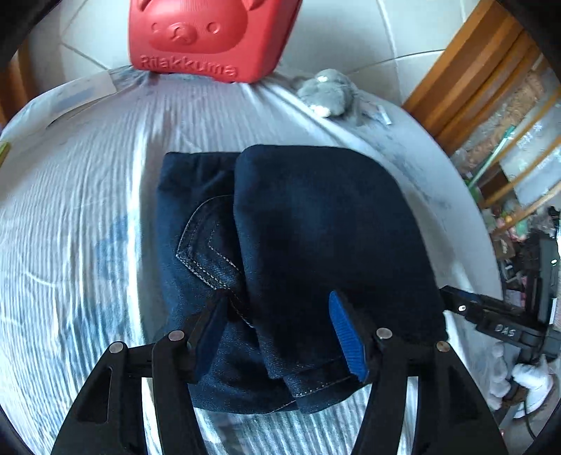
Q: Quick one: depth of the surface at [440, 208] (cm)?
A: Roughly 33.6 centimetres.
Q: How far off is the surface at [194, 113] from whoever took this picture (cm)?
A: It's roughly 25.0 centimetres from the lens.
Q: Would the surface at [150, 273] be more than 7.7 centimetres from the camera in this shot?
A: Yep.
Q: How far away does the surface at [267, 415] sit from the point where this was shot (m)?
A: Around 0.138 metres.
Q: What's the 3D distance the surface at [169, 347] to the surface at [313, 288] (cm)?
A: ~9.2 centimetres
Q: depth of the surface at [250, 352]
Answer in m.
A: It's about 0.117 metres away.
